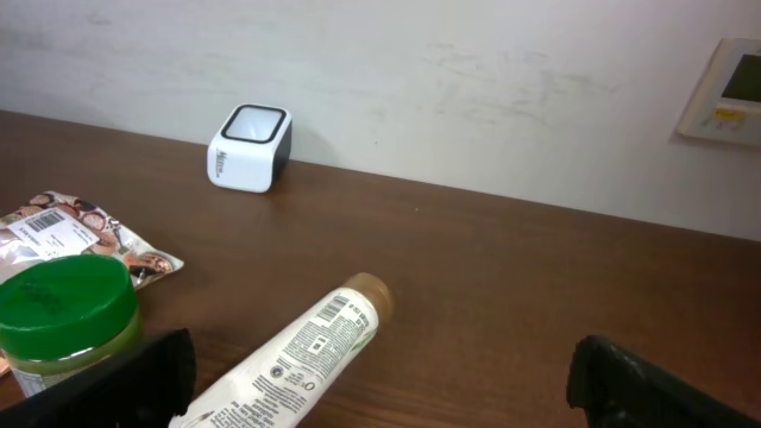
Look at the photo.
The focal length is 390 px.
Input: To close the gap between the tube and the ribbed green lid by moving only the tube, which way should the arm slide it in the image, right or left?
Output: Left
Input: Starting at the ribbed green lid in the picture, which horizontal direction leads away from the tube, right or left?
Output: Left
